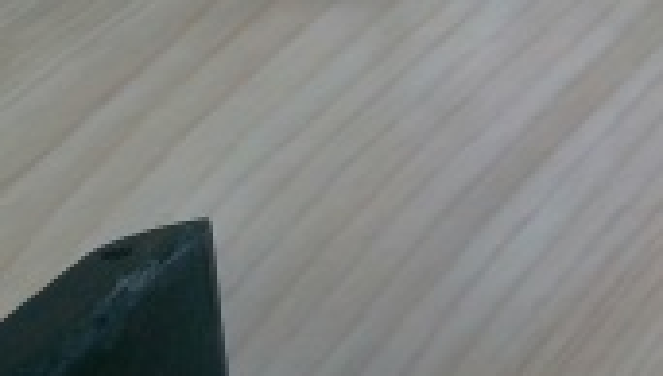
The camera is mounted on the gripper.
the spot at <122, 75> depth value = 0.150 m
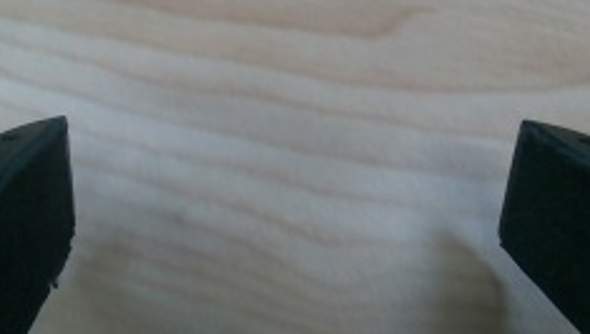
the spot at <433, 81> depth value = 0.130 m
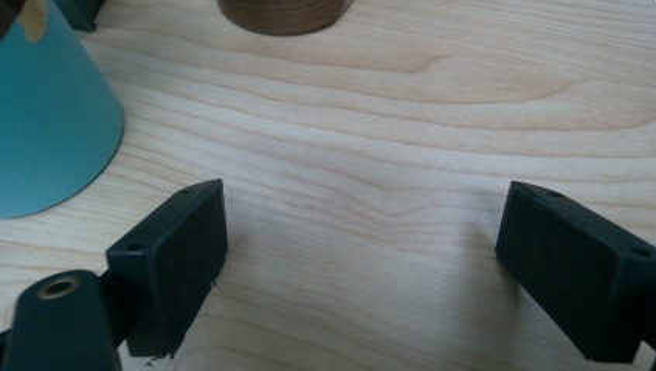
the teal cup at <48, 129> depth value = 0.094 m
